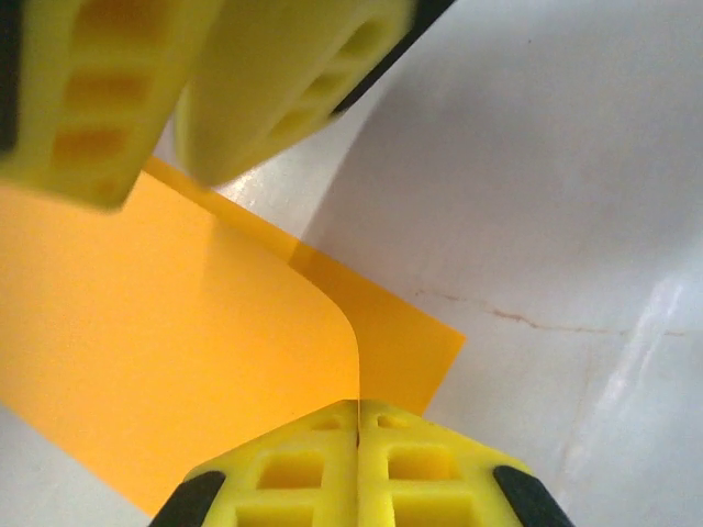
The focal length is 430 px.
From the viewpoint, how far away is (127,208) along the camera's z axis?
153 millimetres

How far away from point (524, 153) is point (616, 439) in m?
0.088

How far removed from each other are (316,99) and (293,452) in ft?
0.210

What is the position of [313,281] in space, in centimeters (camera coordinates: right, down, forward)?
(-1.2, 0.6, 14.0)

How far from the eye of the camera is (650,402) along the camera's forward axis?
0.120 m

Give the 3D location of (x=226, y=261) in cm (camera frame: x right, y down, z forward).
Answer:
(-4.2, 0.0, 14.4)

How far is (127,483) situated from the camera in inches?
5.55

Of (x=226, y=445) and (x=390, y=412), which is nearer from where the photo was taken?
(x=390, y=412)

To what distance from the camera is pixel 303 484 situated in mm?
73

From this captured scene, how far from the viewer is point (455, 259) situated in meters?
0.135

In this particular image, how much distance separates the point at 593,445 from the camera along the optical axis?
0.398 ft

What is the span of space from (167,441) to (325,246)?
82 mm

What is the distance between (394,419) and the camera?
81mm

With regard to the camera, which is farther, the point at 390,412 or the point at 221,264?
the point at 221,264

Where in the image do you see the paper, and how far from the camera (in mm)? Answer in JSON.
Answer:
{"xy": [165, 351], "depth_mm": 143}

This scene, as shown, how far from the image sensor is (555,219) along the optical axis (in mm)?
132
